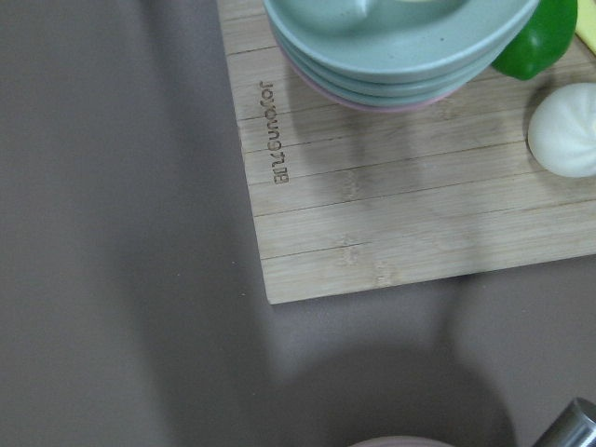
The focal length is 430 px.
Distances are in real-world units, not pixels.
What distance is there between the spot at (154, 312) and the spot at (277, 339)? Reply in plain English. Looks like 0.096 m.
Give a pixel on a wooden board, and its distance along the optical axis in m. (392, 215), 0.301 m
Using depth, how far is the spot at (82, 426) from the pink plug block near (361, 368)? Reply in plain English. I'd need a view that shows the pink plug block, and this one doesn't.
